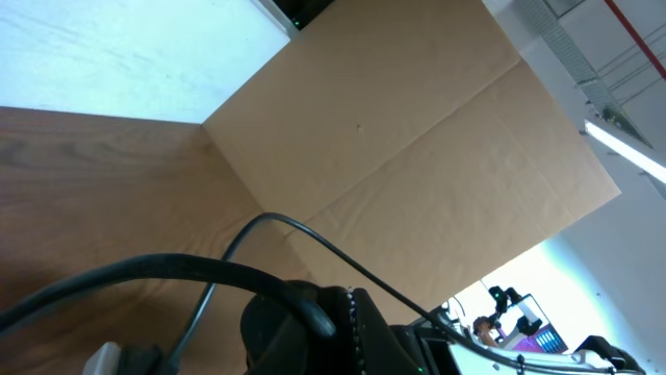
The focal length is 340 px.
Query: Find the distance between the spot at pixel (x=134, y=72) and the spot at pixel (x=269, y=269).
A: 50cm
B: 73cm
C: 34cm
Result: A
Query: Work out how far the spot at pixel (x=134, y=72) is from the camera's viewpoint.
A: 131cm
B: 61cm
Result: B
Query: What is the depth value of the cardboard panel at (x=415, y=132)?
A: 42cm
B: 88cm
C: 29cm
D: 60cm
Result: B
